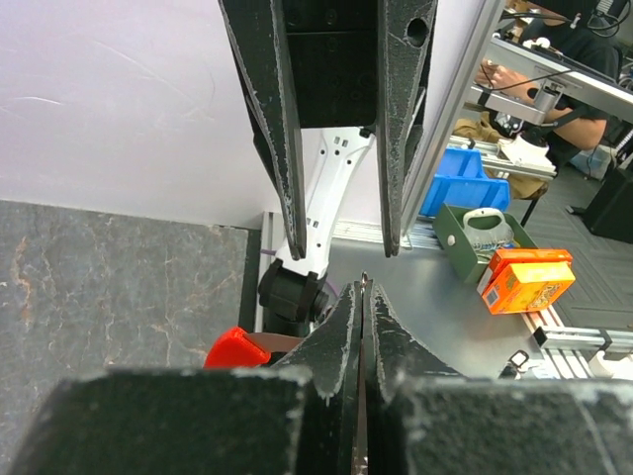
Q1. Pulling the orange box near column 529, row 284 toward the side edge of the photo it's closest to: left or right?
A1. right

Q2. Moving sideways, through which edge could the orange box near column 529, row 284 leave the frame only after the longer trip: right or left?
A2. left

